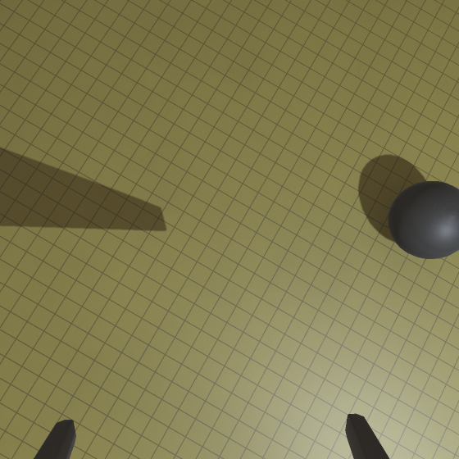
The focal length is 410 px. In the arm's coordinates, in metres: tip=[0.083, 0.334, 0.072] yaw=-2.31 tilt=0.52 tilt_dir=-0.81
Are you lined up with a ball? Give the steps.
Ball: at (426, 220)
Going straight down, the gripper lands at: (206, 356)
Error right in the image ≈ 0.110 m
Error up in the image ≈ 0.071 m
Image right, in the arm's axes = (cos(yaw), sin(yaw)) = (cos(-2.31), sin(-2.31)) = (-0.674, -0.739)
Image up, in the arm's axes = (-sin(yaw), cos(yaw)) = (0.739, -0.674)
Move = error right × image right + error up × image up = 0.110 × (-0.674, -0.739) + 0.071 × (0.739, -0.674) = (-0.022, -0.129) m
Goal = tip + move = (0.083, 0.334) + (-0.022, -0.129) = (0.061, 0.205) m
Distance to move = √((-0.022)² + (-0.129)²) = 0.131 m
Lined up (within 0.02 m)? 0.131 ≥ 0.02, so no
